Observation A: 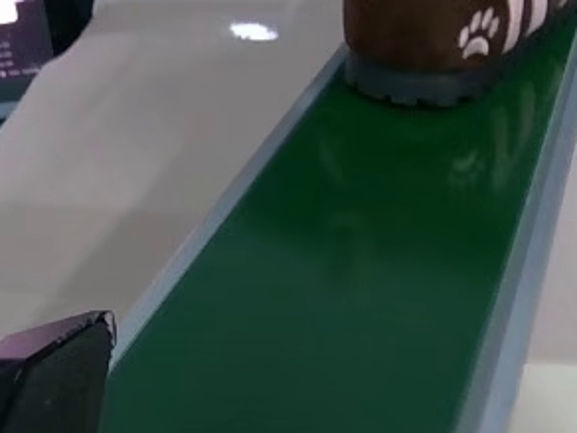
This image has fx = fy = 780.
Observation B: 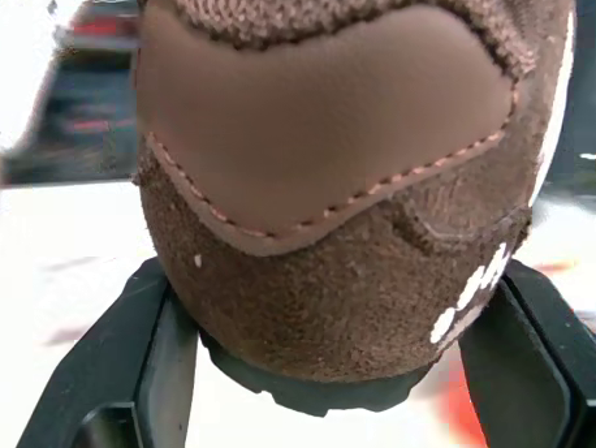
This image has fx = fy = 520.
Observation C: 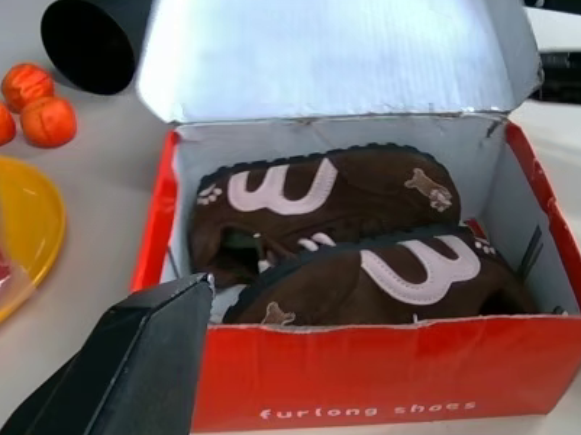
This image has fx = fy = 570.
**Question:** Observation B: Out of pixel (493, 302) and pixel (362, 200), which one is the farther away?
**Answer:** pixel (493, 302)

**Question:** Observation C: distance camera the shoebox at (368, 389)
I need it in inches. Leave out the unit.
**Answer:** 10.0

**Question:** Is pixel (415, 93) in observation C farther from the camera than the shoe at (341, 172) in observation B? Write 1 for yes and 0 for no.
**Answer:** 1

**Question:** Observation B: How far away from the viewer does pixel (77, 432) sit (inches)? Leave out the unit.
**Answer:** 2.2

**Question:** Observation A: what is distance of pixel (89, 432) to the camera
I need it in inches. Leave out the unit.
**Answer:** 3.6

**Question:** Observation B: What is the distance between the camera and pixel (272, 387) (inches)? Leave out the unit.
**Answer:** 3.0

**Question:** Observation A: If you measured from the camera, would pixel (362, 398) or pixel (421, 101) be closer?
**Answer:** pixel (362, 398)

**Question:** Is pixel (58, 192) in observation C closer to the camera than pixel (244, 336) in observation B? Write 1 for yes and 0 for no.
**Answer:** 0

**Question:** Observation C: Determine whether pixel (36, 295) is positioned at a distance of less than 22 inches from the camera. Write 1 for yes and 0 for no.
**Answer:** 1

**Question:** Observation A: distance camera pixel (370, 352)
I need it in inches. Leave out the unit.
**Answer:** 6.0

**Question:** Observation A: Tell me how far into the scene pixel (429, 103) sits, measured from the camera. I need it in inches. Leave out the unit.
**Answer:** 8.7

